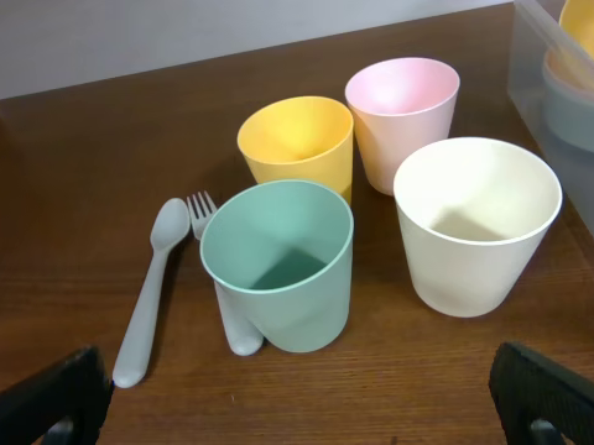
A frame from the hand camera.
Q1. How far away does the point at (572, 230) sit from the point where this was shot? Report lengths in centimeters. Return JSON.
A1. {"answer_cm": 26.3}

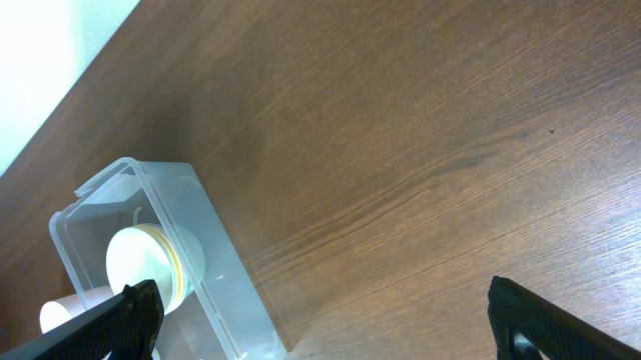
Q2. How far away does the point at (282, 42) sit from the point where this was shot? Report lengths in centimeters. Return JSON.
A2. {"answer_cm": 37.9}

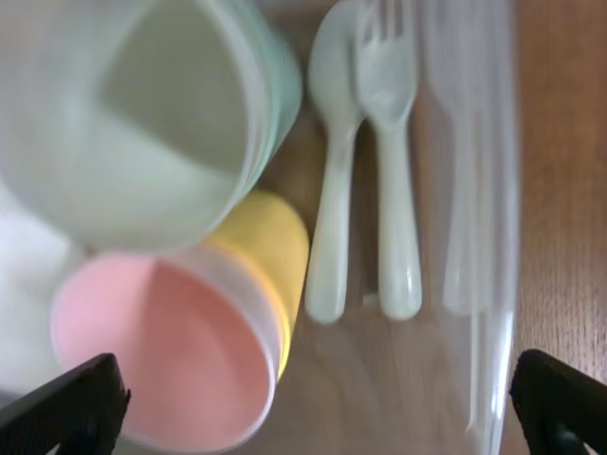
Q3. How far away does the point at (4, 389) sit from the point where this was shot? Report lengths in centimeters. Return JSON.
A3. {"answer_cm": 20.1}

